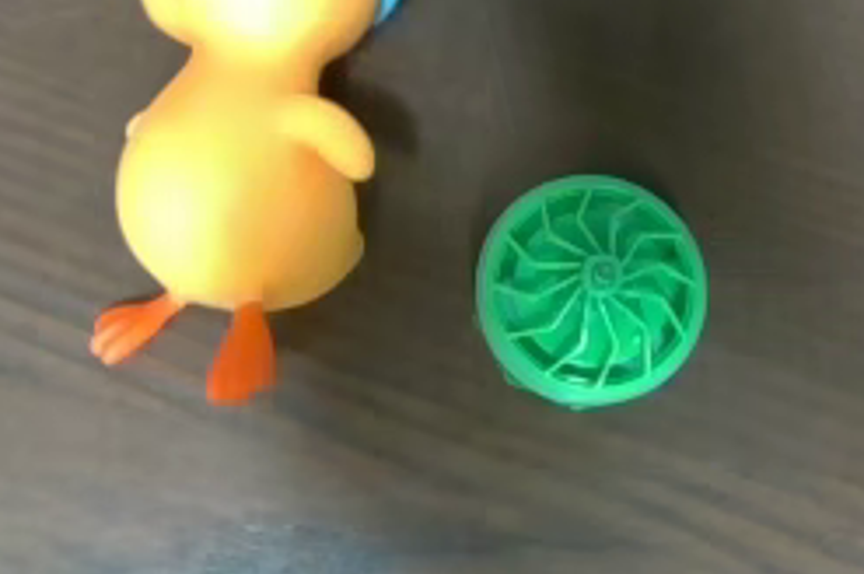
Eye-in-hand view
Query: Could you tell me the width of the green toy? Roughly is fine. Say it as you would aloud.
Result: fifty millimetres
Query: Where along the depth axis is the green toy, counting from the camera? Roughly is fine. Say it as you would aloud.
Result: two hundred forty-nine millimetres
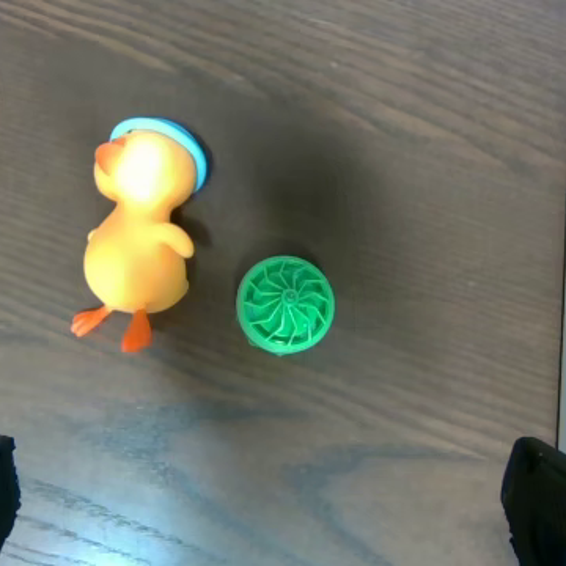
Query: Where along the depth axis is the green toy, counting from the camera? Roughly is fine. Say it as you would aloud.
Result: two hundred sixty-five millimetres
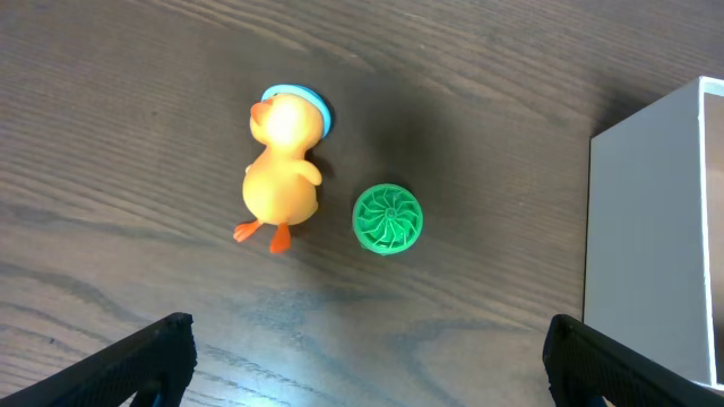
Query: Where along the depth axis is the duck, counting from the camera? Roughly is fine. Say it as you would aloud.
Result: two hundred fifty-five millimetres
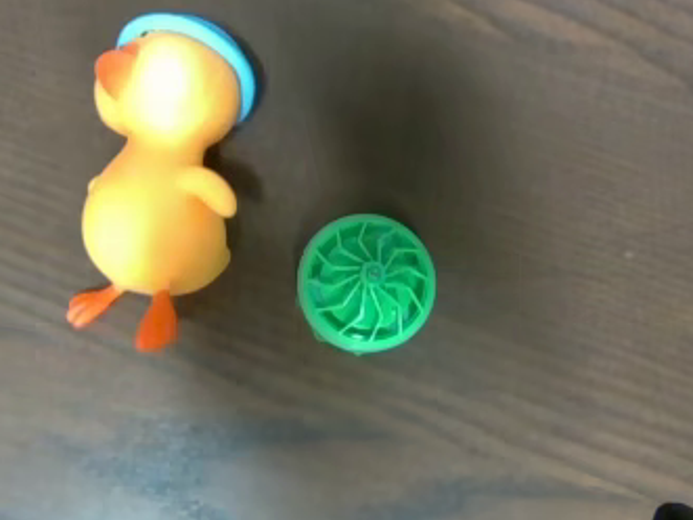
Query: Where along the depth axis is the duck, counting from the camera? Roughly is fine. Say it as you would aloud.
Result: two hundred thirty-six millimetres
